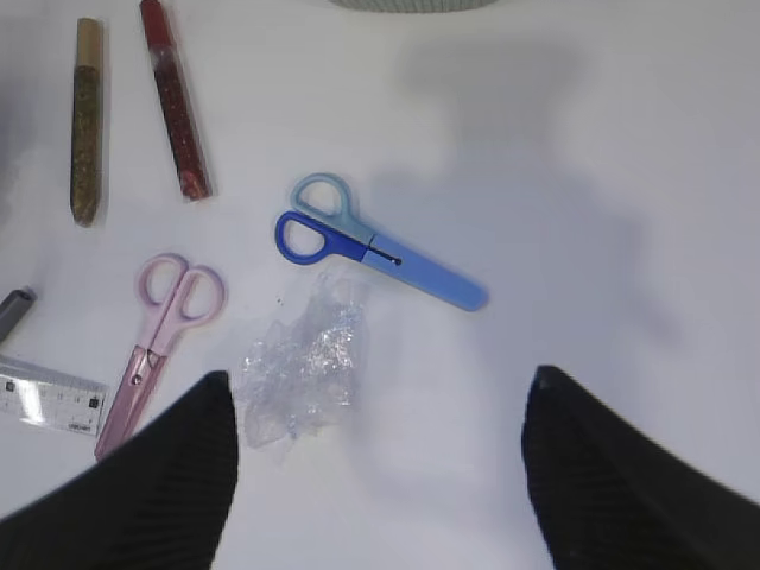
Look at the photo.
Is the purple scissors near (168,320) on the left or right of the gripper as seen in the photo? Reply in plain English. Measured against the claw, the purple scissors near (168,320) lie left.
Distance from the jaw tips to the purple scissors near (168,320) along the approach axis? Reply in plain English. The forward offset of the purple scissors near (168,320) from the gripper's fingertips along the tool axis is 7.5 inches.
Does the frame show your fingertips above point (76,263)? No.
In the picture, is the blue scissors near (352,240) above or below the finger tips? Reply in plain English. In the picture, the blue scissors near (352,240) is above the finger tips.
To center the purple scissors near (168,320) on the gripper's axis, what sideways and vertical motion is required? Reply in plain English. To line the gripper up with the purple scissors near (168,320) in its own frame, it should move 4.5 inches to the left and 3.7 inches down.
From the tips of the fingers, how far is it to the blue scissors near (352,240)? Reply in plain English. From the fingertips, the distance to the blue scissors near (352,240) comes to 8.0 inches.
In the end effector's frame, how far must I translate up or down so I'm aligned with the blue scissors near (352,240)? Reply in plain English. In the gripper frame, the vertical correction needed to align with the blue scissors near (352,240) is 1.9 inches down.
